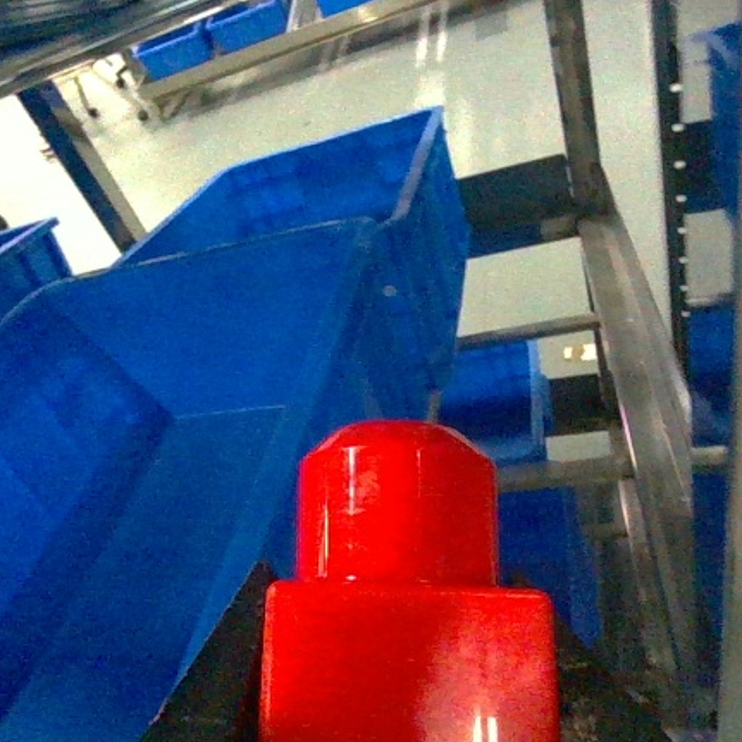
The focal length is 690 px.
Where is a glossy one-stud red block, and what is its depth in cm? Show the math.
Position in the image: (405, 663)
Endpoints: (269, 596), (544, 596)
Span in pixels = 544 − 269 = 275 px
True span ≈ 2.8 cm
Depth = focal length × true span / span in pixels = 690 × 2.8 / 275 = 7.0 cm
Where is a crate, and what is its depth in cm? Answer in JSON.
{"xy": [386, 173], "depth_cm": 92.1}
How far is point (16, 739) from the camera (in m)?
0.451
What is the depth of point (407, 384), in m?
0.519
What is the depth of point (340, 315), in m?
0.390
